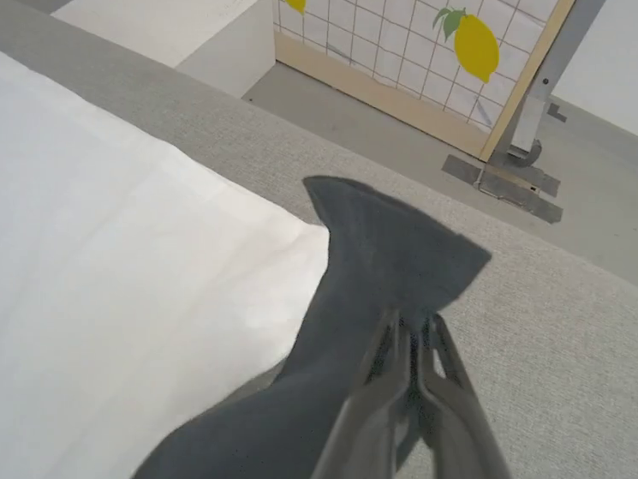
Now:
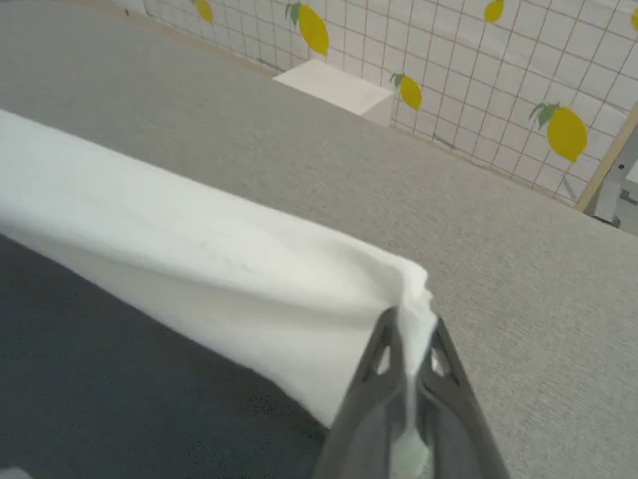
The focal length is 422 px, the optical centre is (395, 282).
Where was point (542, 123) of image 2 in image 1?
[448, 34]
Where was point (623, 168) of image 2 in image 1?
[547, 83]
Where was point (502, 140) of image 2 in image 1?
[405, 54]
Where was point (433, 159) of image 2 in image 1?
[241, 141]
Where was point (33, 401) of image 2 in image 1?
out of view
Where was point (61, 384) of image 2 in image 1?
out of view
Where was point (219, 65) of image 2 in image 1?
out of view
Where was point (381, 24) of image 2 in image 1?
out of view
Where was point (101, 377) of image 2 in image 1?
out of view
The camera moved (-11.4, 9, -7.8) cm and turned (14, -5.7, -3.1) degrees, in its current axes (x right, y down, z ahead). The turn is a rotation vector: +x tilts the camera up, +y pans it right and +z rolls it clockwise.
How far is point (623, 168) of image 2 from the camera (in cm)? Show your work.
In image 1: (547, 83)
Lens distortion: small
Corrected for the turn = (547, 83) rotated by (-14, 5.7, 3.1) degrees = (590, 202)
Disparity in y = 202 - 168 = 34 px
Pixels from centre = 202 - 282 = -80 px
Depth = (focal length × move down - pixels from centre × move ahead) / disparity = (422 × 9 - (-80) × (-7.8)) / 34 = (3798 - 624) / 34 = 3174 / 34 = 93.4 cm
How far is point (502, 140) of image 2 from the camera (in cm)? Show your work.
In image 1: (405, 54)
Lens distortion: small
Corrected for the turn = (405, 54) rotated by (-14, 5.7, 3.1) degrees = (453, 174)
Disparity in x = 453 - 502 = -49 px
Pixels from centre = 453 - 395 = 58 px
Depth = (focal length × move right - pixels from centre × move ahead) / disparity = (422 × (-11.4) - 58 × (-7.8)) / (-49) = (-4810.8 - (-452.4)) / (-49) = -4358.4 / (-49) = 88.9 cm
